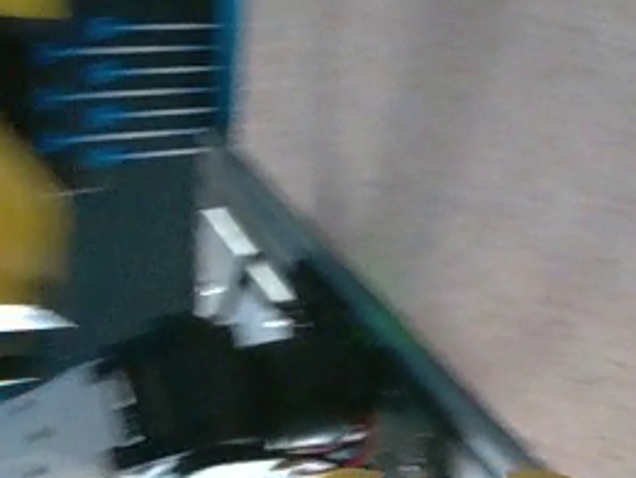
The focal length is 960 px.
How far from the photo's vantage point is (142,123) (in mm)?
809

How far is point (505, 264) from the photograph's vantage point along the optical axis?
43.8 centimetres

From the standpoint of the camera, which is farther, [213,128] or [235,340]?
[213,128]

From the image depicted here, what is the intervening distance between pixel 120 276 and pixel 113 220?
55mm

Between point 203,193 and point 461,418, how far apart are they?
0.43m

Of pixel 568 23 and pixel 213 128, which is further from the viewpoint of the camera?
pixel 213 128

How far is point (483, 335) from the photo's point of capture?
18.27 inches

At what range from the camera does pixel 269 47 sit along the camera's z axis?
676 mm

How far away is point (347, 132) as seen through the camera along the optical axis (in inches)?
22.74

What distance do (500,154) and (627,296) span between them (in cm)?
9.8

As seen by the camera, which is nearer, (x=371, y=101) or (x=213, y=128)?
(x=371, y=101)

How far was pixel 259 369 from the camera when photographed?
1.771ft

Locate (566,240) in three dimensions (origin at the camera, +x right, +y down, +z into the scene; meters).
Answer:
(0.104, 0.001, 0.394)

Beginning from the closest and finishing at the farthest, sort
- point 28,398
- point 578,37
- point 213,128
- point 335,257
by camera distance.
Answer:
point 578,37 → point 28,398 → point 335,257 → point 213,128

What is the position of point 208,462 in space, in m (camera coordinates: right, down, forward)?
(-0.056, 0.115, 0.518)

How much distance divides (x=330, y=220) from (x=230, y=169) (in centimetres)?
19.0

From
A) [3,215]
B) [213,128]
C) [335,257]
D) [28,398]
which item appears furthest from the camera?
[213,128]

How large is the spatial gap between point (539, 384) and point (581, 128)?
12.1 centimetres

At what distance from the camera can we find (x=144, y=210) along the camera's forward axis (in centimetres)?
84.3

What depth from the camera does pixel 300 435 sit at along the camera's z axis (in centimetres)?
54.2

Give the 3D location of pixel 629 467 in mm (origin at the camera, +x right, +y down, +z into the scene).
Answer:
(124, 91, 376)

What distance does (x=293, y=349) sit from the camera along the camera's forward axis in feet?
1.83

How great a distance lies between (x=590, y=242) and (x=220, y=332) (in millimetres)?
231
